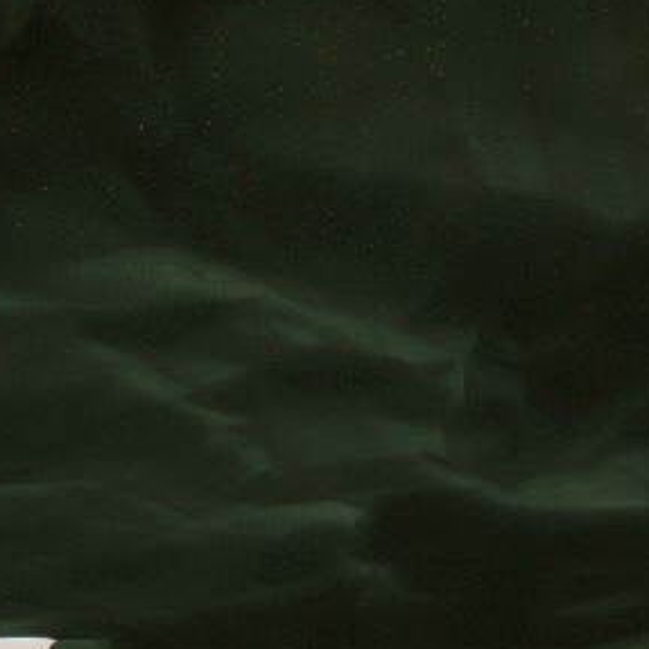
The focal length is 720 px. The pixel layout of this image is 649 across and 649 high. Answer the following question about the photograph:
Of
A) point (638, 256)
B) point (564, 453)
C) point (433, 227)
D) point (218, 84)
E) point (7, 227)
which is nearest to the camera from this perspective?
point (218, 84)

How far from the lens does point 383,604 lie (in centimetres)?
1044

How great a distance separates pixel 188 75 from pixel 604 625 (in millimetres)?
9173

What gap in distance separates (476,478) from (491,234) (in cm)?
386

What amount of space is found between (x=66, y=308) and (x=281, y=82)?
2440 millimetres

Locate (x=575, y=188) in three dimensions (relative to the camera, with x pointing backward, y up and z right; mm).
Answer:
(-5891, 1087, 2039)

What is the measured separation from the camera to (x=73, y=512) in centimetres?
825

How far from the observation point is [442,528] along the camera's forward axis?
9263 mm

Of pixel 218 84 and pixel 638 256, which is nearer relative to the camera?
pixel 218 84

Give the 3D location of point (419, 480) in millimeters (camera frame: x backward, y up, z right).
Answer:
(-9054, -1993, 1202)

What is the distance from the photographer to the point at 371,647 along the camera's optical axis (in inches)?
421

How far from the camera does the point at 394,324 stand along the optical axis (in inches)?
253

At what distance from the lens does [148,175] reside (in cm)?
464

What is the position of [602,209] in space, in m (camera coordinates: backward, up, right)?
(-6.11, 0.96, 2.35)

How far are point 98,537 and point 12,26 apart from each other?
6532 mm

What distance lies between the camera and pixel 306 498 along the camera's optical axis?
9.11m

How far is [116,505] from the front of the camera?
8.40 metres

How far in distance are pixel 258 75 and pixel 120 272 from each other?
1.80 metres

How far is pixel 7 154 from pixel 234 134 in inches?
53.7

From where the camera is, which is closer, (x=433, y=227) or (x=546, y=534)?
(x=433, y=227)

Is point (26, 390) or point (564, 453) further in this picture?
point (564, 453)

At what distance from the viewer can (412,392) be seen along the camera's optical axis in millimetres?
7353

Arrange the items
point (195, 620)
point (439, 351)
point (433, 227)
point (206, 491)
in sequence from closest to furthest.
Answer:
point (433, 227) → point (439, 351) → point (206, 491) → point (195, 620)
